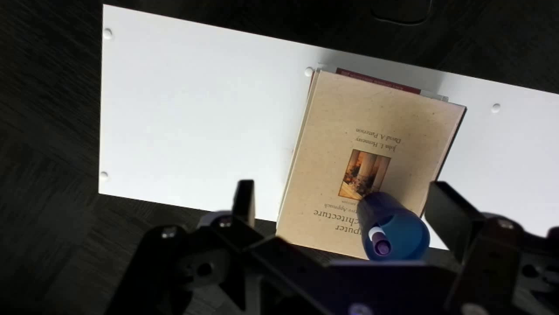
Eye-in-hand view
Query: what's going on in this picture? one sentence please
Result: a black gripper is held over a white board where a tan book lies with a blue cup on it, and there's a pen-like thing with a purple end inside the cup.
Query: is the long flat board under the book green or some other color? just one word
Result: white
Query: Which is farther out, the spot at pixel 136,97 or the marker at 379,242? Answer in a sentence.
Result: The spot at pixel 136,97 is more distant.
Query: In this image, is the white table at 192,110 over 20 cm away from the camera? Write 1 for yes and 0 for no.
Result: 1
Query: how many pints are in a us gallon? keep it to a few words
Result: eight pints
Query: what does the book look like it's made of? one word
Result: paper
Query: Distance from the marker at 379,242 to the spot at pixel 429,124, in cm? Tell me briefly.
Result: ~17.6 cm
